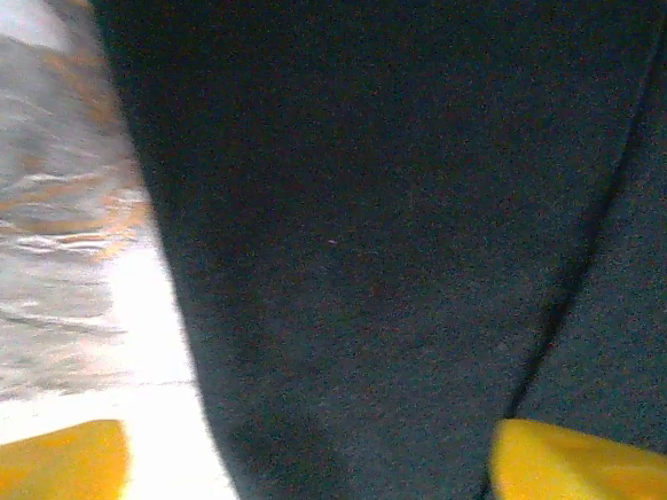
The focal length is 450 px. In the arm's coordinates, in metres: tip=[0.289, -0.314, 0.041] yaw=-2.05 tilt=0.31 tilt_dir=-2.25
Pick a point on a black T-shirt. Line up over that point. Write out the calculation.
Black T-shirt: at (392, 229)
Where the gripper would land: (286, 379)
Error right in the image ≈ 0.024 m
Error up in the image ≈ 0.038 m
Image right, in the arm's axes = (cos(yaw), sin(yaw)) = (cos(-2.05), sin(-2.05)) = (-0.461, -0.887)
Image up, in the arm's axes = (-sin(yaw), cos(yaw)) = (0.887, -0.461)
Move = error right × image right + error up × image up = 0.024 × (-0.461, -0.887) + 0.038 × (0.887, -0.461) = (0.023, -0.039) m
Goal = tip + move = (0.289, -0.314) + (0.023, -0.039) = (0.312, -0.353) m
Length of the move = √(0.023² + (-0.039)²) = 0.045 m
Lined up to begin with (within 0.02 m)? 0.045 ≥ 0.02, so no
